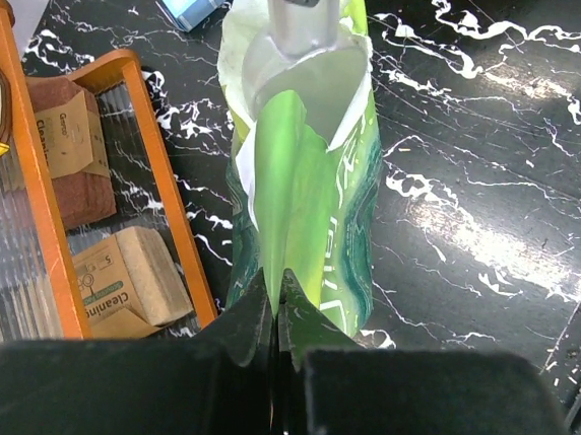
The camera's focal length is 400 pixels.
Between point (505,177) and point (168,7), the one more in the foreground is point (505,177).
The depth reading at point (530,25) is 38.6 centimeters.
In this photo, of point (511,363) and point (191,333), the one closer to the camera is point (511,363).
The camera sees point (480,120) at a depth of 38.8 centimeters.
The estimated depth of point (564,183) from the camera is 36.7 centimeters.
